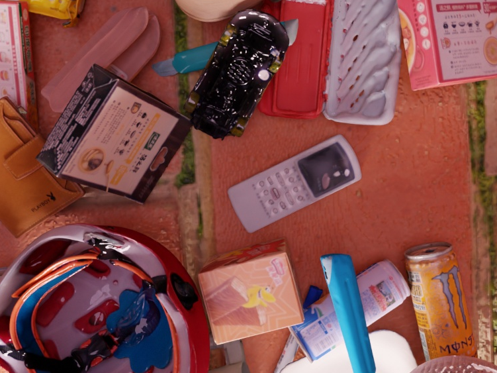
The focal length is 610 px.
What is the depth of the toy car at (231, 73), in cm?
63.7
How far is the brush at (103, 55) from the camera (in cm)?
64.5
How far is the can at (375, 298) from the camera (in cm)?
67.1
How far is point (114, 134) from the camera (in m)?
0.615
